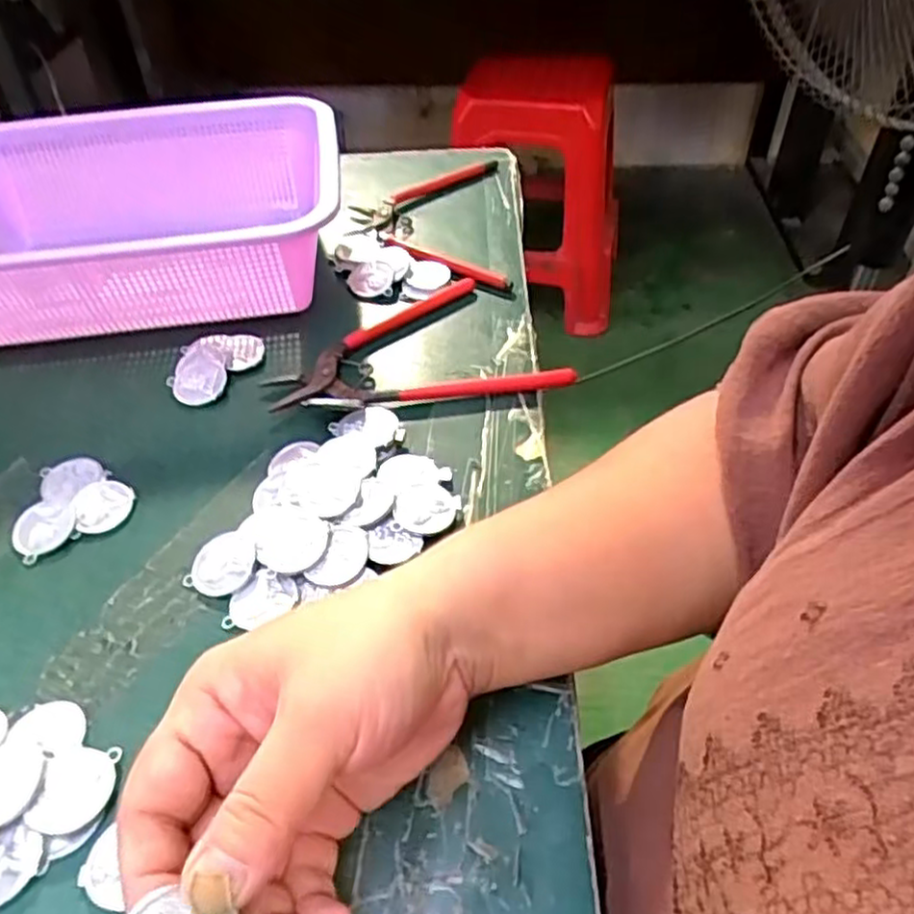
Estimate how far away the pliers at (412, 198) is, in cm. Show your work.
Opposite edges: (349, 206), (508, 290)
True size across the line of sight ≈ 13.1 cm
Apparent size = sqrt((508 - 349)^2 + (290 - 206)^2) = 180 px
Focal length ≈ 740 px
Distance = focal length * true size / apparent size = 740 * 13.1 / 180 = 53.9 cm
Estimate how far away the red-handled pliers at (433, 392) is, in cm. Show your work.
Opposite edges: (270, 408), (578, 380)
True size across the line of sight ≈ 18.4 cm
Apparent size = sqrt((578 - 270)^2 + (408 - 380)^2) = 309 px
Distance = focal length * true size / apparent size = 740 * 18.4 / 309 = 44.1 cm
